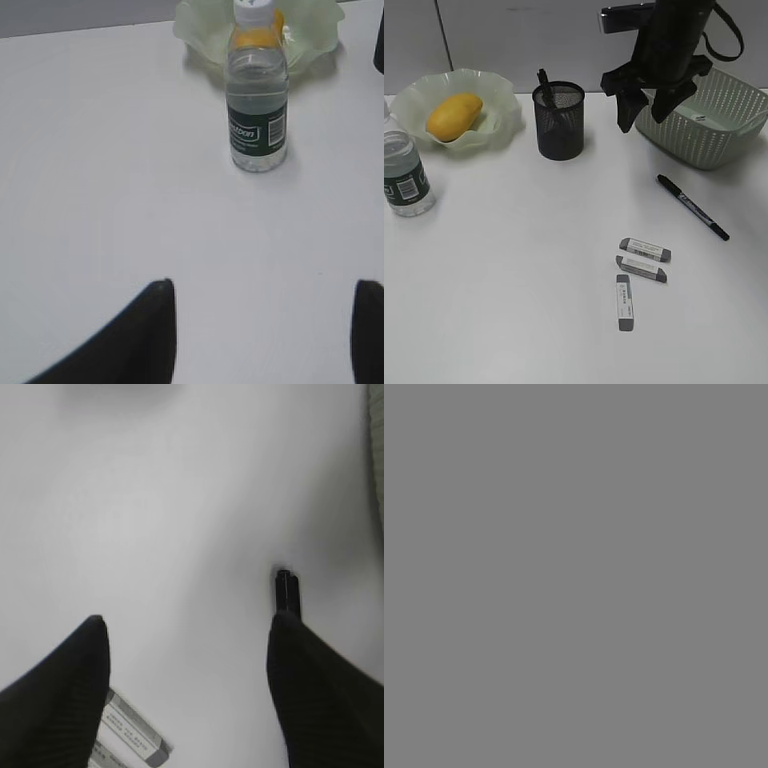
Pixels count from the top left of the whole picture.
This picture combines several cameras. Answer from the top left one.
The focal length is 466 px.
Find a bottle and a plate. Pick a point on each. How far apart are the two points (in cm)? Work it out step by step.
Bottle: at (257, 102), depth: about 41.2 cm
Plate: at (319, 20), depth: about 60.8 cm
Gap across the image: about 16.4 cm
Depth gap = 60.8 - 41.2 = 19.6 cm
Distance = sqrt(gap across the image^2 + depth gap^2) = sqrt(16.4^2 + 19.6^2) = 25.6 cm
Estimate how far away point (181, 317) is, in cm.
37.5
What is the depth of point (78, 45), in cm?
64.3
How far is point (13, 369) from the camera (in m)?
0.350
